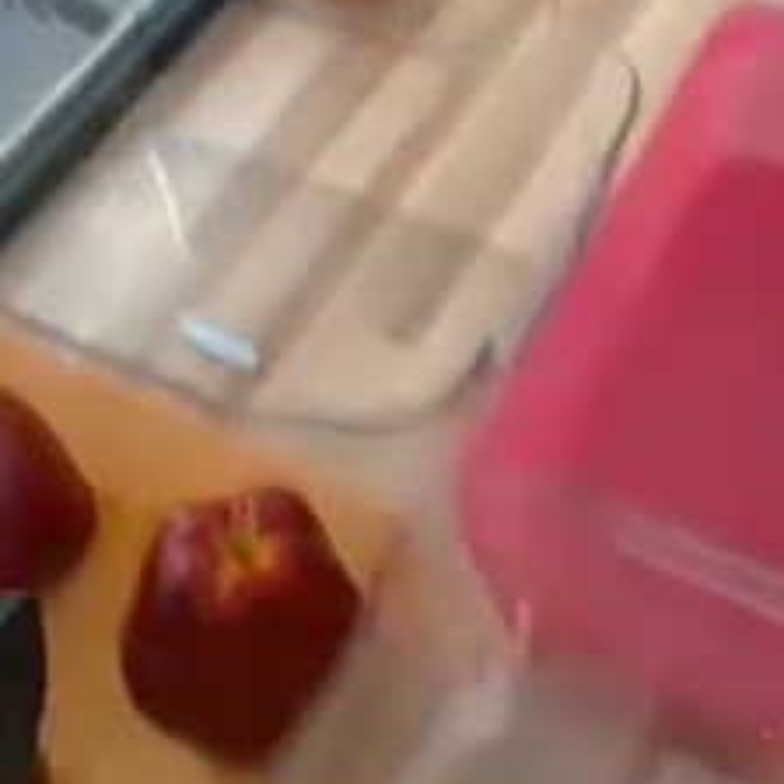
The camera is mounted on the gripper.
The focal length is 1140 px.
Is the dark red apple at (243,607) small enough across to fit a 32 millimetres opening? no
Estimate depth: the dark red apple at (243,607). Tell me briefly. Roughly 297 millimetres from the viewpoint.
